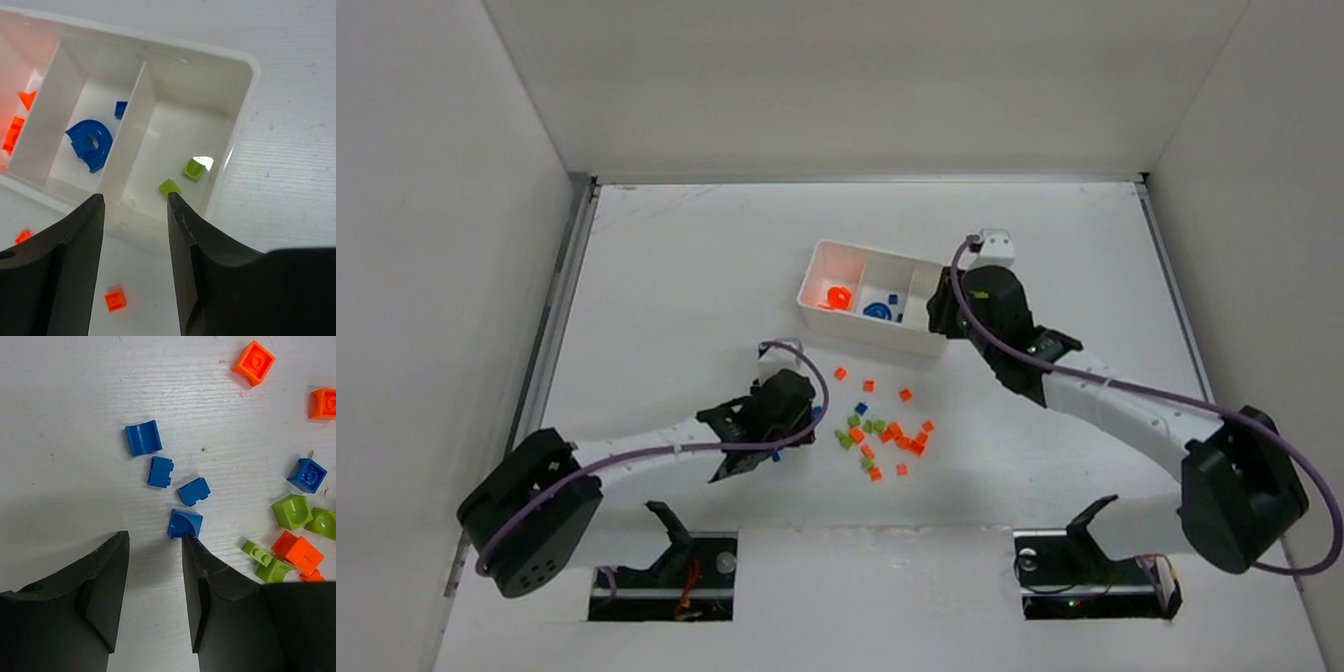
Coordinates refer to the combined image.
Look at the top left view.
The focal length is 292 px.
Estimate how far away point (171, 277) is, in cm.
26.8
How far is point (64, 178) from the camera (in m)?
0.31
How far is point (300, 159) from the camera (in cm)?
25.9
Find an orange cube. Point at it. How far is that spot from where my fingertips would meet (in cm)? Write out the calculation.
Where the fingertips would meet: at (135, 199), depth ≈ 14.9 cm
Orange cube: at (116, 300), depth ≈ 26.8 cm
Ahead = object depth - fingertip depth = 26.8 - 14.9 = 11.9 cm
Right of the fingertips ≈ -2.2 cm
Down from the fingertips ≈ 10.9 cm
Total distance = sqrt(ahead^2 + right^2 + down^2) = sqrt(11.9^2 + (-2.2)^2 + 10.9^2) = 16.3 cm
